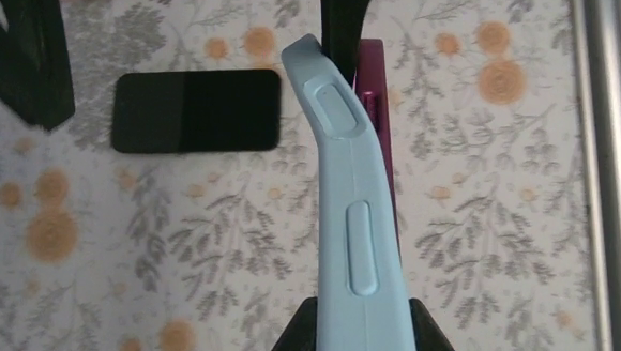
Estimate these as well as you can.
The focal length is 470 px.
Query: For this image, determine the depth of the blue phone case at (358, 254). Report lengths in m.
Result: 0.070 m
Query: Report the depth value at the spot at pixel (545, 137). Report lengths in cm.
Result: 35.7 cm
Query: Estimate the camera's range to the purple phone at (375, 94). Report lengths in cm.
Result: 11.1 cm
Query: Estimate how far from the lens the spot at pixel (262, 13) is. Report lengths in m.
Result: 0.416 m
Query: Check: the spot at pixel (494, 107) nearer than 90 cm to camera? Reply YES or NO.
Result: YES
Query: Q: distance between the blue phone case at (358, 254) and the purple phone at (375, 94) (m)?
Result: 0.052 m
